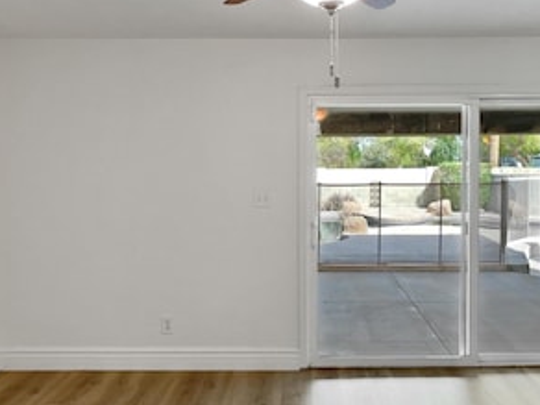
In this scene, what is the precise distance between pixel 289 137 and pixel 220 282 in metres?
1.14

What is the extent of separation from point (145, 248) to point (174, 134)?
840mm

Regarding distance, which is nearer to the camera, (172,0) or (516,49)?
(172,0)

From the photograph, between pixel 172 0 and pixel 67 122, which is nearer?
pixel 172 0

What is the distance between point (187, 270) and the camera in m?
4.05

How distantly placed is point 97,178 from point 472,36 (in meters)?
2.81

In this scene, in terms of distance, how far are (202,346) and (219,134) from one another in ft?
4.96

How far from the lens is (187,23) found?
3.48m

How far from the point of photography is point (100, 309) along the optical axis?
13.5 feet

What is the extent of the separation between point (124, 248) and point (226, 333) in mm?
942

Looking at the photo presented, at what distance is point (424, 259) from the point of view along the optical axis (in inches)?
167

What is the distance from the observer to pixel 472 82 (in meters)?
3.89

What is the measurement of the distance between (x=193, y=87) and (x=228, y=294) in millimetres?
1488

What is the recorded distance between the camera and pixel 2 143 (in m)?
4.07

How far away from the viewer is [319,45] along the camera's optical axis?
391 centimetres

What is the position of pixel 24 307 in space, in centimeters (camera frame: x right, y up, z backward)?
(-172, -74, -413)

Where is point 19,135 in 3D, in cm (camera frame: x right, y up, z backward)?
(-175, 47, -406)

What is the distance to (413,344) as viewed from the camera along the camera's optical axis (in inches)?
164

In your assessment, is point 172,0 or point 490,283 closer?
point 172,0

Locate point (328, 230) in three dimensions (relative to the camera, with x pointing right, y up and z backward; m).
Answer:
(0.44, -0.20, -4.12)

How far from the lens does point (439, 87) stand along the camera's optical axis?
3.90 meters
